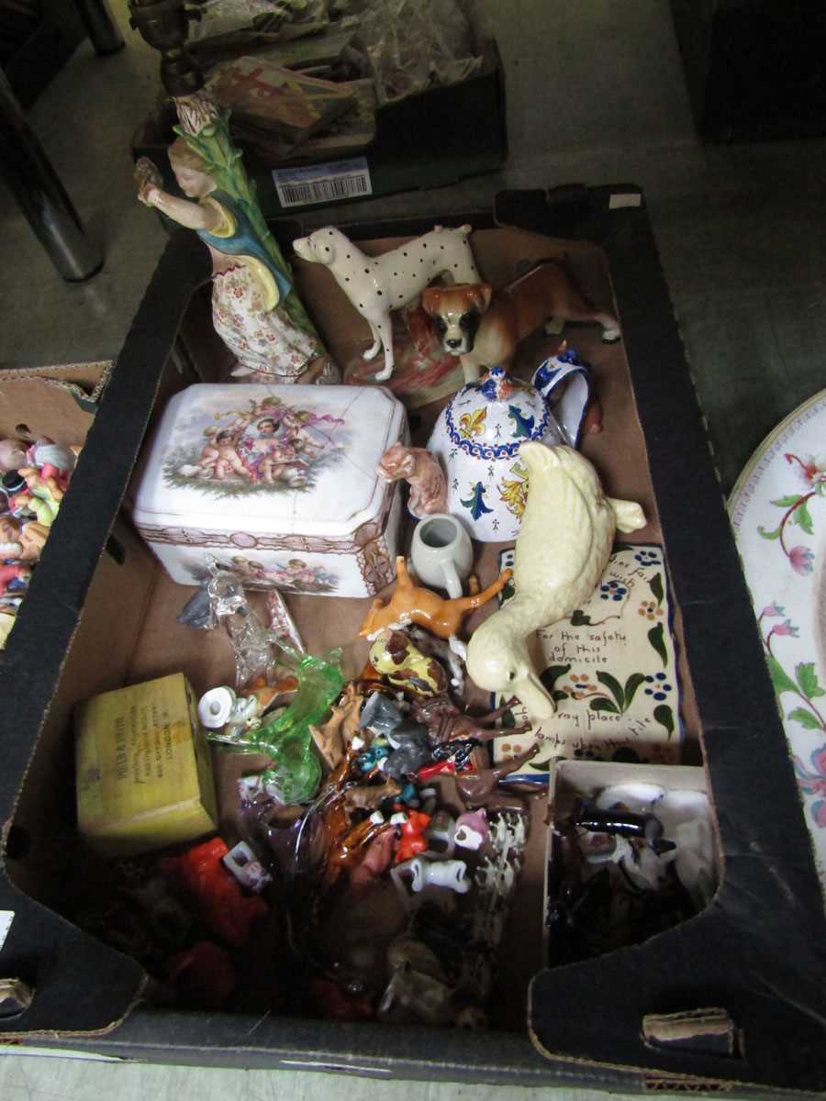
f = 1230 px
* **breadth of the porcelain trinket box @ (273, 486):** 178mm
